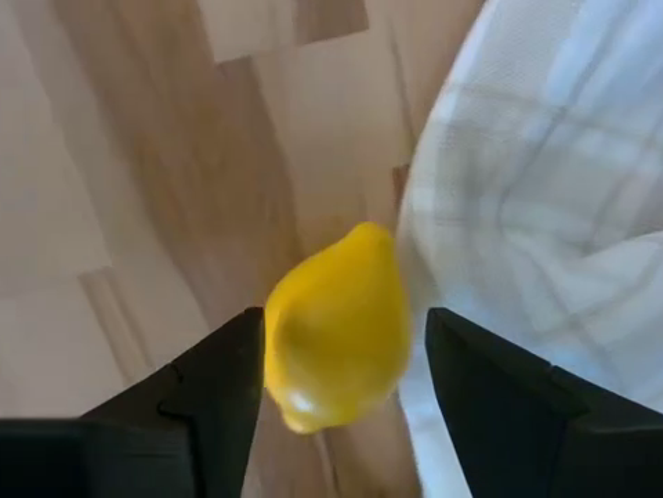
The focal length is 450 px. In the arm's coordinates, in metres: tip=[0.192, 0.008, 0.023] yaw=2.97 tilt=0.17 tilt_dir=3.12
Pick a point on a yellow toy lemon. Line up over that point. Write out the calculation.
Yellow toy lemon: pixel (339, 332)
Where the gripper would land: (346, 314)
Offset right in the image: about -0.002 m
Offset up in the image: about -0.004 m
Image right, in the arm's axes = (cos(yaw), sin(yaw)) = (cos(2.97), sin(2.97)) = (-0.985, 0.171)
Image up, in the arm's axes = (-sin(yaw), cos(yaw)) = (-0.171, -0.985)
Move = offset right * image right + offset up * image up = -0.002 * (-0.985, 0.171) + (-0.004) * (-0.171, -0.985) = (0.003, 0.004) m
Goal = tip + move = (0.192, 0.008) + (0.003, 0.004) = (0.195, 0.012) m
Distance to move = sqrt(0.003^2 + 0.004^2) = 0.005 m
Lined up already (within 0.02 m)? 0.005 < 0.02, so yes
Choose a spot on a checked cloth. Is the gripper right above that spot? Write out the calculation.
Checked cloth: pixel (587, 208)
Where the gripper would land: (346, 314)
Offset right in the image: about 0.078 m
Offset up in the image: about 0.023 m
Image right, in the arm's axes = (cos(yaw), sin(yaw)) = (cos(2.97), sin(2.97)) = (-0.985, 0.171)
Image up, in the arm's axes = (-sin(yaw), cos(yaw)) = (-0.171, -0.985)
Move = offset right * image right + offset up * image up = 0.078 * (-0.985, 0.171) + 0.023 * (-0.171, -0.985) = (-0.081, -0.009) m
Goal = tip + move = (0.192, 0.008) + (-0.081, -0.009) = (0.111, -0.001) m
Distance to move = sqrt((-0.081)^2 + (-0.009)^2) = 0.081 m
Lined up (within 0.02 m)? 0.081 >= 0.02, so no
